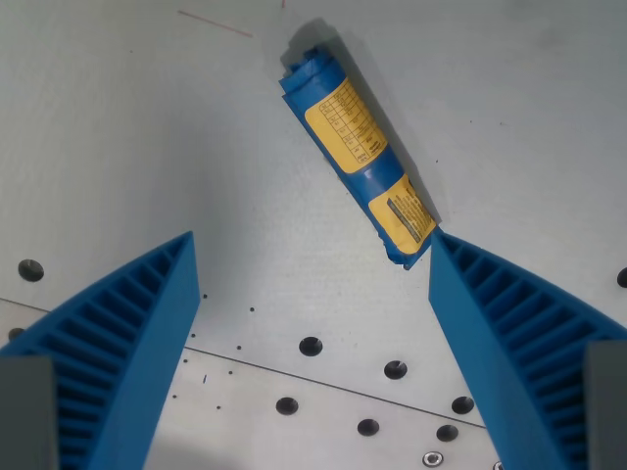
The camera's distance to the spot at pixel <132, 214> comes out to 40.8cm.
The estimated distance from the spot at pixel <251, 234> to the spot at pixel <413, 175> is 11.9cm.
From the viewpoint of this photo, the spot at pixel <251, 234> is 41.5cm away.
